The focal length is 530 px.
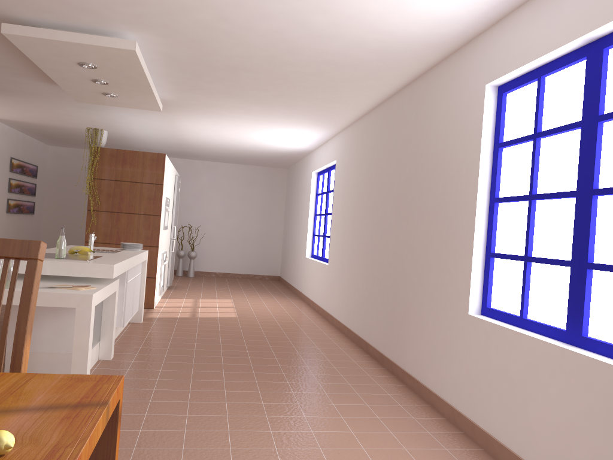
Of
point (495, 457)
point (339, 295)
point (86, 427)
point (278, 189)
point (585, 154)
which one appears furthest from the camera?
point (278, 189)

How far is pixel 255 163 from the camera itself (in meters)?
11.3

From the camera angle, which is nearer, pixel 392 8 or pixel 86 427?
pixel 86 427

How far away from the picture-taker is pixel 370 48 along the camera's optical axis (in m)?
3.83

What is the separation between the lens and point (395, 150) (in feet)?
16.0

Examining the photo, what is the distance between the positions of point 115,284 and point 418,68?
116 inches

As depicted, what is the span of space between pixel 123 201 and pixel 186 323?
1.87 m

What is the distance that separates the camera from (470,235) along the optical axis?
3349 mm

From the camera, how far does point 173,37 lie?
3.92 m

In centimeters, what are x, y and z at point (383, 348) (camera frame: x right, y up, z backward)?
(69, -107, -479)

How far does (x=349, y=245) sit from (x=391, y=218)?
4.67 ft

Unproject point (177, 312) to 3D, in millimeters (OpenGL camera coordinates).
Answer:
(-1630, -1040, -6707)

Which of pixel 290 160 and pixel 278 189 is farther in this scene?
pixel 278 189

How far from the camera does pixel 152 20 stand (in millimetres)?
3618

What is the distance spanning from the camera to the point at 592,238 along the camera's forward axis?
2.43 metres

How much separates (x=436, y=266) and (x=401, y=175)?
1.12 metres

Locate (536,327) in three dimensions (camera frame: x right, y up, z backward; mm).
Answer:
(1196, -510, -2765)

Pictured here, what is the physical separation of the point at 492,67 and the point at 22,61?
412cm

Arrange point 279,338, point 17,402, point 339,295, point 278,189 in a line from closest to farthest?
1. point 17,402
2. point 279,338
3. point 339,295
4. point 278,189

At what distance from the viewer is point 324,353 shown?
504 cm

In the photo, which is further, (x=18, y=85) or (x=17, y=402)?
(x=18, y=85)

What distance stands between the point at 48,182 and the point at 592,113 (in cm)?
1081

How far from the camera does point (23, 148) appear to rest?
9.49 metres
